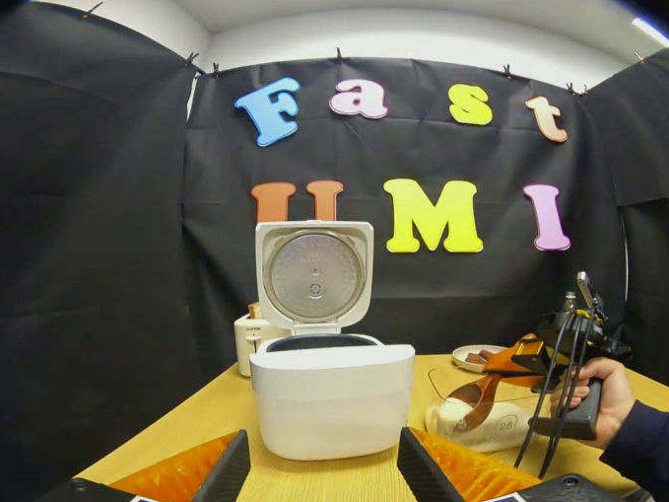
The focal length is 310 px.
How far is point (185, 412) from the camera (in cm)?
54.1
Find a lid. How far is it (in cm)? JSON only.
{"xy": [314, 254], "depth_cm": 58.0}
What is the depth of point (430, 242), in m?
1.018
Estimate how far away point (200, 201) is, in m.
0.983
